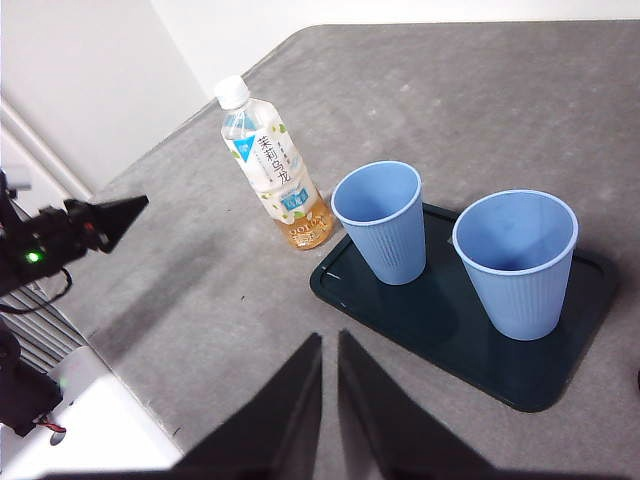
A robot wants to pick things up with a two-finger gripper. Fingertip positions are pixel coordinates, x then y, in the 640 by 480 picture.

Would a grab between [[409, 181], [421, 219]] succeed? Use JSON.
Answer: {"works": false, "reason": "finger_hits_object"}

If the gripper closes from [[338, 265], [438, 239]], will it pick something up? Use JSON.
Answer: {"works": false, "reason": "slips"}

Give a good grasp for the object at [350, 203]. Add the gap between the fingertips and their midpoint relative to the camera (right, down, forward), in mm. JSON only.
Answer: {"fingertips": [[339, 233], [425, 191]], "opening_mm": 90, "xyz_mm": [51, -24, 423]}

